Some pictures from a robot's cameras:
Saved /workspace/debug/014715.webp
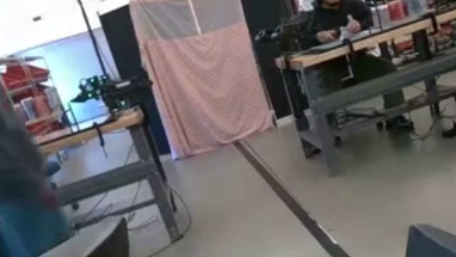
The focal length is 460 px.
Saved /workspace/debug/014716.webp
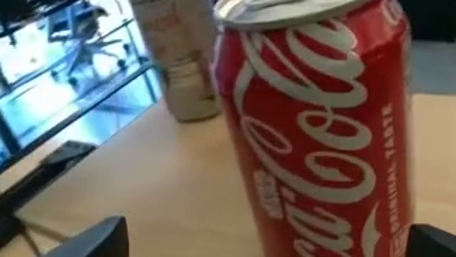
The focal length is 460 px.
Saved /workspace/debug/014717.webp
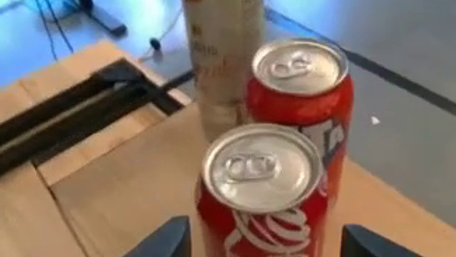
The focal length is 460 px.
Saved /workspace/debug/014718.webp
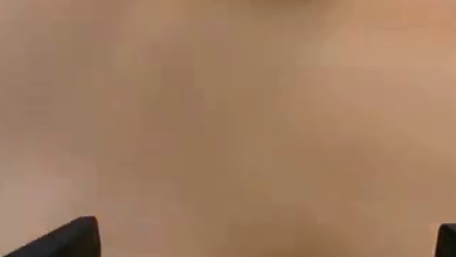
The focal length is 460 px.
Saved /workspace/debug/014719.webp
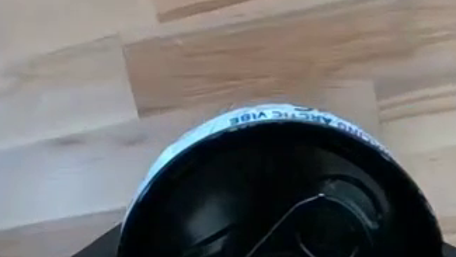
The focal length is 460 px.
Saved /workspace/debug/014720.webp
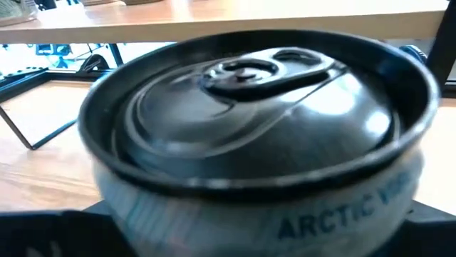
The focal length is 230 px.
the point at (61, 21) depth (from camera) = 0.20 m.
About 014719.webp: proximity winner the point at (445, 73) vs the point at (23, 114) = The point at (445, 73).
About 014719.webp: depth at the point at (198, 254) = 0.08 m.
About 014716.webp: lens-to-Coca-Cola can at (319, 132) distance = 0.14 m.
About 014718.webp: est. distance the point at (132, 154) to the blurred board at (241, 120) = 0.09 m.
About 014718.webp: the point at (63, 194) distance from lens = 0.36 m.
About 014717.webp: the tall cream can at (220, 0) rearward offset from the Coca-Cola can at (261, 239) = 0.10 m.
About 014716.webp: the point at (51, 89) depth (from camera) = 3.30 m.
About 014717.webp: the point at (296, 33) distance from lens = 2.38 m.
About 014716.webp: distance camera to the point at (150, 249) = 0.24 m.
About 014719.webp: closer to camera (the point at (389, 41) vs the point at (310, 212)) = The point at (310, 212).
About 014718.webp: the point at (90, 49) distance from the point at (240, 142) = 0.15 m.
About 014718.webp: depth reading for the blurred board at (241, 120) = 0.36 m.
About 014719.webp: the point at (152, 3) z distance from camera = 0.23 m.
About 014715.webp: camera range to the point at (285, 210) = 2.87 m.
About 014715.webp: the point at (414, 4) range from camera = 3.12 m.
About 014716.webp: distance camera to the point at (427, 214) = 0.22 m.
